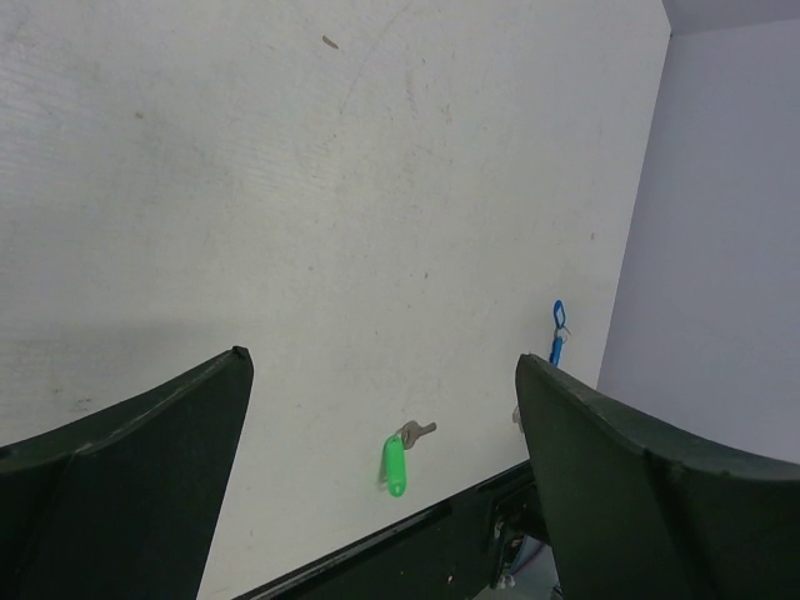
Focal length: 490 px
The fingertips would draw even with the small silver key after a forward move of 0.105 m.
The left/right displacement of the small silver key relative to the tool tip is 0.017 m right.
